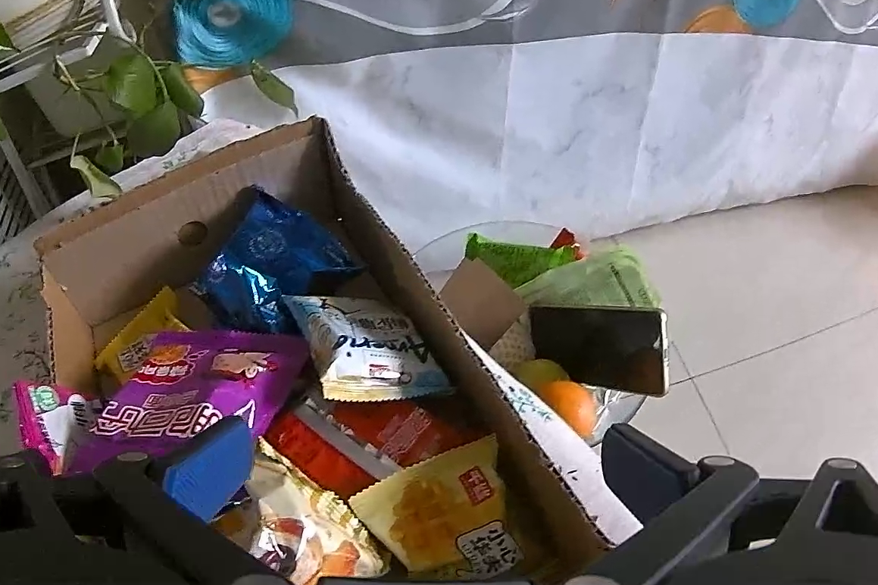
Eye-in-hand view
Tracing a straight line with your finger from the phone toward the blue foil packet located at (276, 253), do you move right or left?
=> Left.
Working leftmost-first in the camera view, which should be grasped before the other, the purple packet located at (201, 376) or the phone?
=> The purple packet.
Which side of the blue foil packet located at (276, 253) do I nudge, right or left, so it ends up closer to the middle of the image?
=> Left.
